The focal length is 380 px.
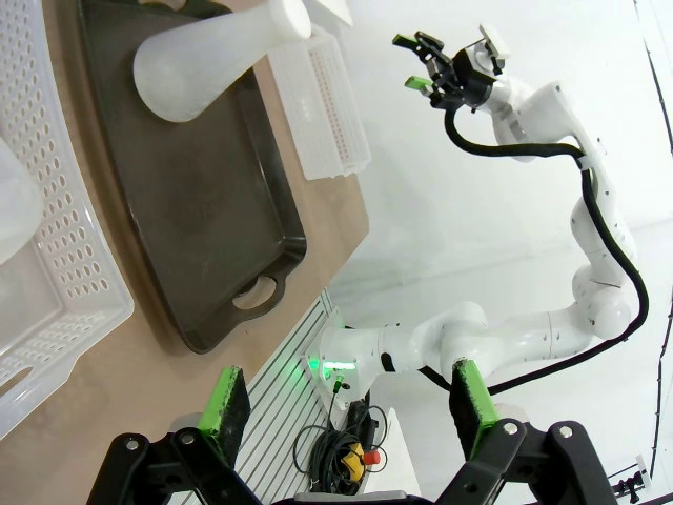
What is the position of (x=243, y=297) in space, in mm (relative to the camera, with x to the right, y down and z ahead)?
(-109, 47, 442)

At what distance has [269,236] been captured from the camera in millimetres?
520

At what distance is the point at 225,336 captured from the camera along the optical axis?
1.203 ft

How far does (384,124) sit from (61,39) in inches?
42.76

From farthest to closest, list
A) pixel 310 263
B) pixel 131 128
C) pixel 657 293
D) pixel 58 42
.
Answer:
pixel 657 293, pixel 310 263, pixel 131 128, pixel 58 42

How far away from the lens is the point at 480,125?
1.101m

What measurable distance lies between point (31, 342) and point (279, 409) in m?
0.611

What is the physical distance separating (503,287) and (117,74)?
4.417 ft

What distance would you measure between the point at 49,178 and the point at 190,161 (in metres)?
0.213

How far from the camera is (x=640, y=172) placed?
37.78 inches

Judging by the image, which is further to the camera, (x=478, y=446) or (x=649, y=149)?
(x=649, y=149)

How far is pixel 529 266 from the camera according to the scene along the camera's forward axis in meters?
1.255

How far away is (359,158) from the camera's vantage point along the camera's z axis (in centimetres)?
76.0

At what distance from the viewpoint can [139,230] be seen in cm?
29.3

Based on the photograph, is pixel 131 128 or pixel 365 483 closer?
pixel 131 128

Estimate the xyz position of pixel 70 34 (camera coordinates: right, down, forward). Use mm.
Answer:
(-243, -205, 246)

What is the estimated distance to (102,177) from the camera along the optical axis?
0.928 feet

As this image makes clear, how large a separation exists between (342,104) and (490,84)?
1.037ft

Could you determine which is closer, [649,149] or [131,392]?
[131,392]

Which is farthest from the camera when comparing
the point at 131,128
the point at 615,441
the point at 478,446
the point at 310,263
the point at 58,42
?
the point at 615,441

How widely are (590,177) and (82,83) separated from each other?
0.663 metres

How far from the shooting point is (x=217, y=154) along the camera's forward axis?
43.6 centimetres

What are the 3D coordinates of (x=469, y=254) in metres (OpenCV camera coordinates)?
(0.478, -0.012, 1.308)
